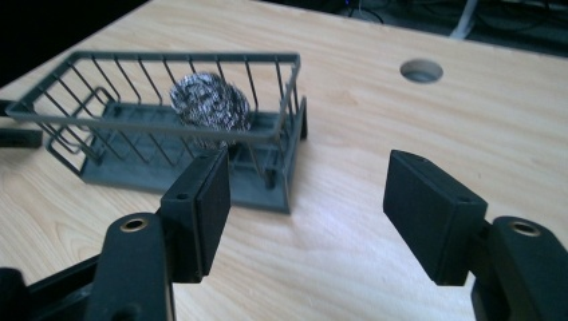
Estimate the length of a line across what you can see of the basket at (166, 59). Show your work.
Real span ~ 13.0 cm
Opposite edges: (156, 191), (158, 52)
Span in pixels = sqrt((158 - 156)**2 + (191 - 52)**2) = 139 px
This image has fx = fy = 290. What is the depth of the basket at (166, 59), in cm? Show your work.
Distance from the camera = focal length * real span / span in pixels = 290 * 13.0 / 139 = 27.1 cm
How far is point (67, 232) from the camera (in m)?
0.278
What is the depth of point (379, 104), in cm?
33.2
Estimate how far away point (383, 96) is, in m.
0.339
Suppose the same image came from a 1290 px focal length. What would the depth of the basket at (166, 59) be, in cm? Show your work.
Distance from the camera = focal length * real span / span in pixels = 1290 * 13.0 / 139 = 120.6 cm
